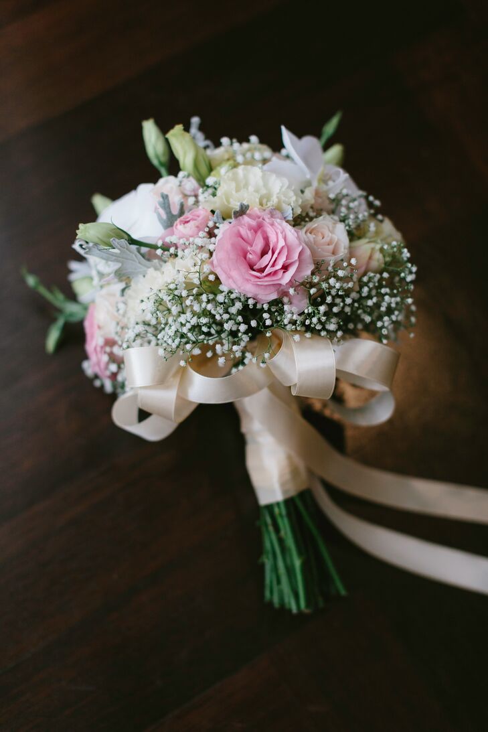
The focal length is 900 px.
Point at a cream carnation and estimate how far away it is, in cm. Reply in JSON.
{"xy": [252, 191], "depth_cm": 60.7}
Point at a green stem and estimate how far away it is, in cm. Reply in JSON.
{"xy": [292, 551], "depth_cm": 71.1}
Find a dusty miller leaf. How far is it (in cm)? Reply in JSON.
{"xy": [123, 258], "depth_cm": 61.5}
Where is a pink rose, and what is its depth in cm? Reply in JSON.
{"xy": [262, 257], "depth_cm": 58.3}
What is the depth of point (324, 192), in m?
0.646
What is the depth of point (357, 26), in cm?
84.7
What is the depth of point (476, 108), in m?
0.835
